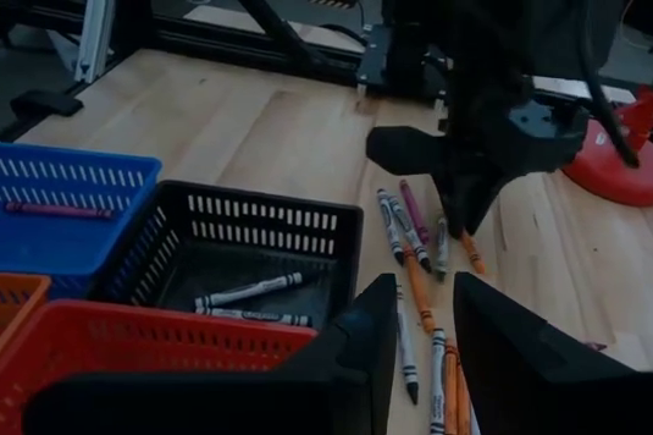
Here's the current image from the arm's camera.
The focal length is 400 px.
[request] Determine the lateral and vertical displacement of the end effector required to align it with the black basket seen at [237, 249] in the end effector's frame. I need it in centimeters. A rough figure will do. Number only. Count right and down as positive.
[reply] (-13, 8)
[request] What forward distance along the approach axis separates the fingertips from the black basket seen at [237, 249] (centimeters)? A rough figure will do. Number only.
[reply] 20
